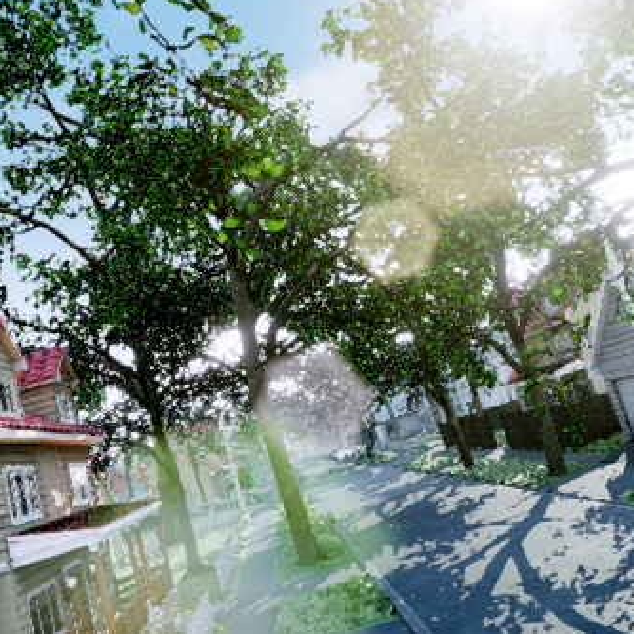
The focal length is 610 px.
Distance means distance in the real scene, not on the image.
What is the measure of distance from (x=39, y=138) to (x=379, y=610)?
62.4 ft

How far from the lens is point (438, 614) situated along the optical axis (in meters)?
12.7

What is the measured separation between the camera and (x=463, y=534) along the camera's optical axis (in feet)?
62.0

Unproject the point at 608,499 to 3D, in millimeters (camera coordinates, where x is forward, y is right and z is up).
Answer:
(17243, 8544, -5319)

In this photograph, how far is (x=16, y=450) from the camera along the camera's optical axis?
16471 mm

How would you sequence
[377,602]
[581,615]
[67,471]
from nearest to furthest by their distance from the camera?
1. [581,615]
2. [377,602]
3. [67,471]

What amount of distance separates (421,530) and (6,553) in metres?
13.0

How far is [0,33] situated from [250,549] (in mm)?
26023

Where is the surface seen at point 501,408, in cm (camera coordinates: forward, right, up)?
(4983, 1555, -758)

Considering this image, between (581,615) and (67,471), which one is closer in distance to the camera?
(581,615)

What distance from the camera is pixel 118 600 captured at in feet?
70.7

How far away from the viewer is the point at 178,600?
2112cm

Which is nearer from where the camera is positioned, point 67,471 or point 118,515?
point 118,515

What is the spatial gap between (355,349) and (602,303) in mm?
9798

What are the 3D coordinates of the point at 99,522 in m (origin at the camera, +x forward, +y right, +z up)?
(15.80, -5.37, -5.15)

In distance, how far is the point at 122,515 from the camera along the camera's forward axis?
17412 mm

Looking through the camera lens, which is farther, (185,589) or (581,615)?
(185,589)

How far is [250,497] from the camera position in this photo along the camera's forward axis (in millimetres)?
60529

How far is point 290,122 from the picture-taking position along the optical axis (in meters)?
22.3

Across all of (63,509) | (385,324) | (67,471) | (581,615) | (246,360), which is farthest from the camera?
(385,324)

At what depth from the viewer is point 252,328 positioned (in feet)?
72.8

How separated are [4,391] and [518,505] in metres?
16.2

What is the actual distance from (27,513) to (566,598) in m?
13.1
